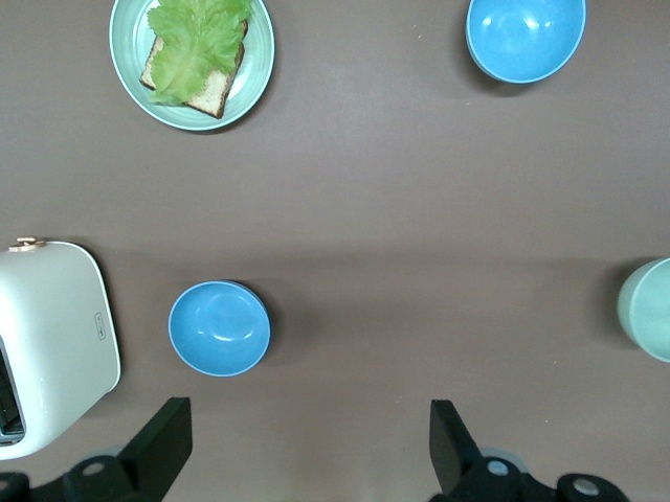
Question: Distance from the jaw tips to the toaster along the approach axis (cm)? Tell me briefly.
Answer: Approximately 30.1 cm.

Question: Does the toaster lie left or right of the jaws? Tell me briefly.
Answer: I'd say left.

